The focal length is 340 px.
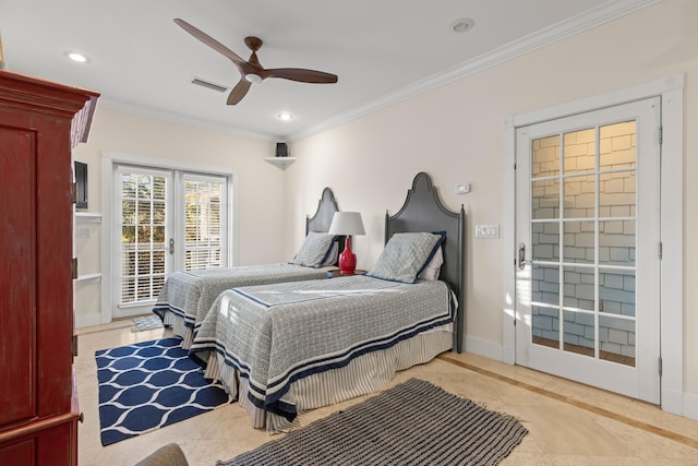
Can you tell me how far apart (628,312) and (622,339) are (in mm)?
200

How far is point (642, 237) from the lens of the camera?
228cm

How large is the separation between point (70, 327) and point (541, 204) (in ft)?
9.85

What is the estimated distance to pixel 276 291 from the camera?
2.64m

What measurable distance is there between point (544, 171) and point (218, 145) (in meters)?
4.26

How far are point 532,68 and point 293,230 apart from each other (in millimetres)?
3886

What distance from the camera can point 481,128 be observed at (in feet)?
10.3

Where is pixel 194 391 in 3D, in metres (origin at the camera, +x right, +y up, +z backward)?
(-1.09, -1.11, -2.42)

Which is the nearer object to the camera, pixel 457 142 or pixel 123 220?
pixel 457 142

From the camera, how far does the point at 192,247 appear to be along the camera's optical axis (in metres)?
4.98

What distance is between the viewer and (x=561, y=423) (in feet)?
6.65

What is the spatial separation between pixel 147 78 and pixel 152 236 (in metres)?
2.06

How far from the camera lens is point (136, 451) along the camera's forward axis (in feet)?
5.84

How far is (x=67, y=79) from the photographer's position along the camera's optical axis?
3535 millimetres

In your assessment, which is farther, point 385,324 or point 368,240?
point 368,240

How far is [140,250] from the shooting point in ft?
14.8

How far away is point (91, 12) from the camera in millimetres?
2453

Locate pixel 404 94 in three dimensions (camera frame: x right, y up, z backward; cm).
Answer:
(60, 152, -376)

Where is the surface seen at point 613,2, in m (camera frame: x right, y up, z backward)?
(1.79, 1.55, -2.32)

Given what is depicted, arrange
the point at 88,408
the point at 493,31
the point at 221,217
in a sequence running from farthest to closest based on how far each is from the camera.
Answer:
1. the point at 221,217
2. the point at 493,31
3. the point at 88,408

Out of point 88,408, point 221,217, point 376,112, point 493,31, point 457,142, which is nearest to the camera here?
point 88,408

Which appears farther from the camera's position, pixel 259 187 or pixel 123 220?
pixel 259 187

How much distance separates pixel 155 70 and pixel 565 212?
154 inches
